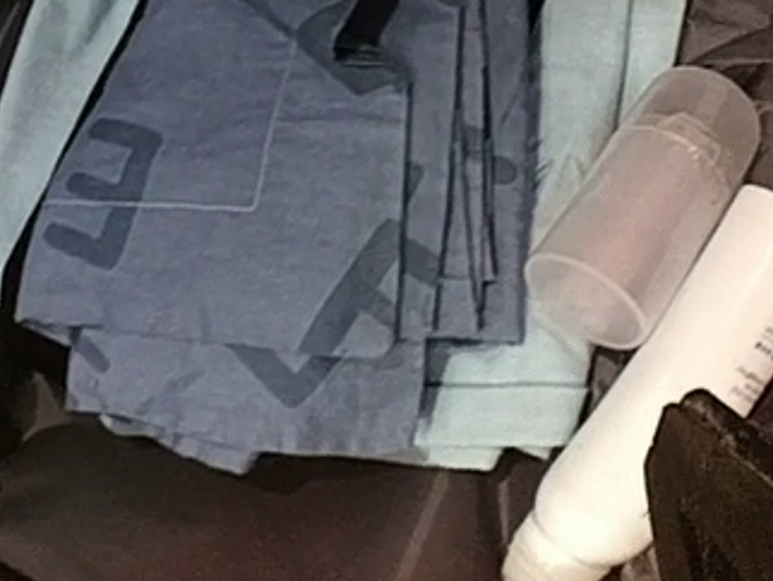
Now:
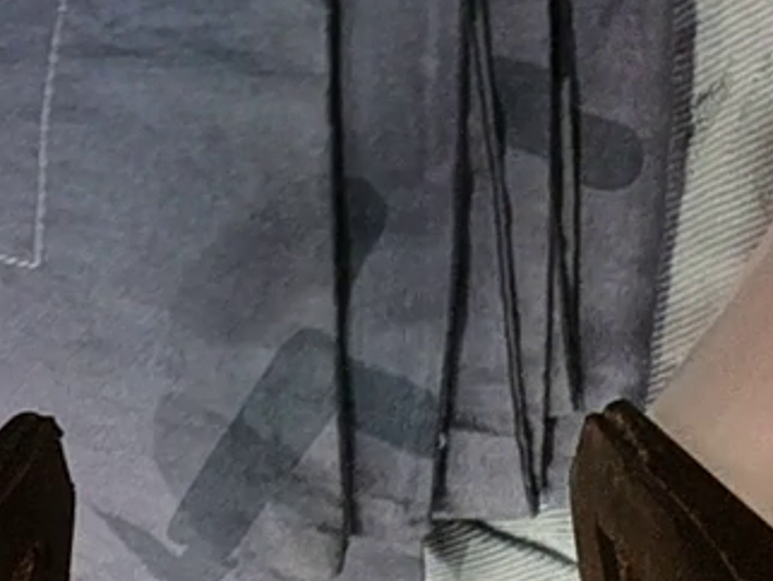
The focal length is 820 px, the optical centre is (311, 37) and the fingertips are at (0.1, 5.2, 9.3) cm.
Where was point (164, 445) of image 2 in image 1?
[313, 284]
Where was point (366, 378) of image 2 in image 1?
[411, 245]
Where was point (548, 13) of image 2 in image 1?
[483, 111]
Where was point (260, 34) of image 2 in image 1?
[379, 108]
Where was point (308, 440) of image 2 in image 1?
[383, 273]
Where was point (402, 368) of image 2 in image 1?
[425, 242]
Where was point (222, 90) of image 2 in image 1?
[361, 128]
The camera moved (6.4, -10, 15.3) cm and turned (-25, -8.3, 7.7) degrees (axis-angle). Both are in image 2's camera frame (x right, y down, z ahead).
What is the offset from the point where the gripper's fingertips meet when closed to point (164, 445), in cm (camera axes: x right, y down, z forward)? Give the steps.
In image 1: (313, 284)
Lens distortion: noticeable, but triangulation still works here
With the camera's turn undone = (313, 284) rotated by (25, 8.3, -7.7) degrees = (441, -91)
Parallax in y = -91 − 445 = -536 px
Pixels from centre = -91 − 37 = -128 px
Depth = (focal length × move down − pixels from centre × move ahead) ÷ parallax = (820 × (-10) − (-128) × 15.3) ÷ (-536) = (-8200 − (-1958.4)) ÷ (-536) = -6241.6 ÷ (-536) = 11.6 cm
Right of the camera ≈ -2.3 cm
Down from the camera ≈ 6.4 cm
From the fingertips = (right, down, depth) − fingertips = (-2.3, 6.4, 11.6) − (0.1, 5.2, 9.3) = (-2.4, 1.2, 2.3) cm
Would closing now pinch that exact spot? no
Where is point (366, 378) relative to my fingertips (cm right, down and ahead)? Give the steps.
In image 1: (411, 245)
Lens distortion: noticeable, but triangulation still works here
With the camera's turn undone = (411, 245) rotated by (25, 8.3, -7.7) degrees = (538, -142)
Parallax in y = -142 − 378 = -520 px
Pixels from centre = -142 − 37 = -179 px
Depth = (focal length × move down − pixels from centre × move ahead) ÷ parallax = (820 × (-10) − (-179) × 15.3) ÷ (-520) = (-8200 − (-2738.7)) ÷ (-520) = -5461.3 ÷ (-520) = 10.5 cm
Right of the camera ≈ 0.7 cm
Down from the camera ≈ 4.6 cm
From the fingertips = (right, down, depth) − fingertips = (0.7, 4.6, 10.5) − (0.1, 5.2, 9.3) = (0.6, -0.6, 1.2) cm
Would closing now pinch that exact spot? maybe
